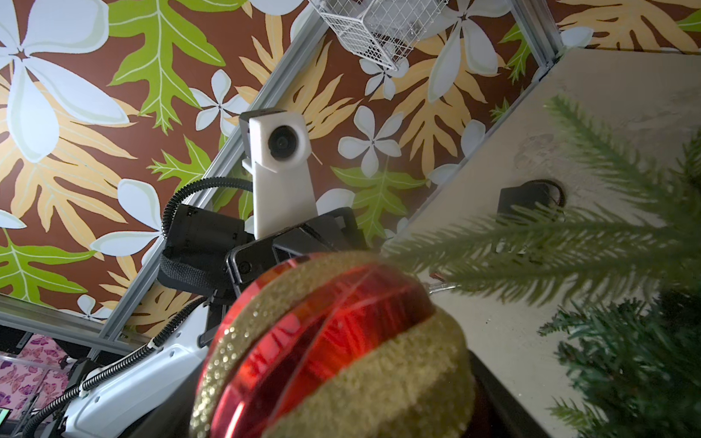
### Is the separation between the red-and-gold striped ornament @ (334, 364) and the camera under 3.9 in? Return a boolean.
True

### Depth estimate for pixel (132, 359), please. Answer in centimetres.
Approximately 29.7 cm

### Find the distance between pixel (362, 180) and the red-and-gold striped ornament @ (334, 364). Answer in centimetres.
Approximately 59.6 cm

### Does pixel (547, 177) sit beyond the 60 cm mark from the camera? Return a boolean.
False

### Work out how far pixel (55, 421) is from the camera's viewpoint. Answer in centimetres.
Approximately 28.7 cm

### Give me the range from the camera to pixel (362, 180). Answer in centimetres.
Approximately 64.4 cm

